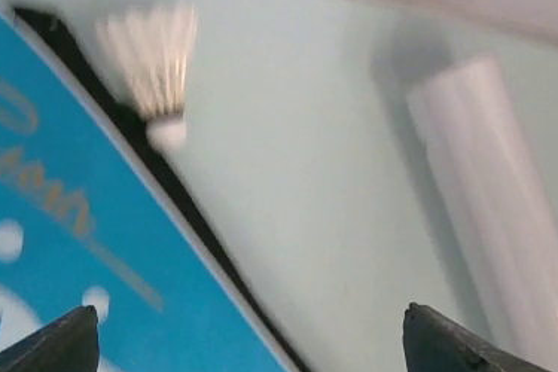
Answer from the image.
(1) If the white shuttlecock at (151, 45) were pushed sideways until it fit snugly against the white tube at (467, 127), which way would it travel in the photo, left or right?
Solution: right
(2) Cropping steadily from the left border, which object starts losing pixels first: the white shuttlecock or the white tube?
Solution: the white shuttlecock
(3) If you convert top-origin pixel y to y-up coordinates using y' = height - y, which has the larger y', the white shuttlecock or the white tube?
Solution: the white shuttlecock
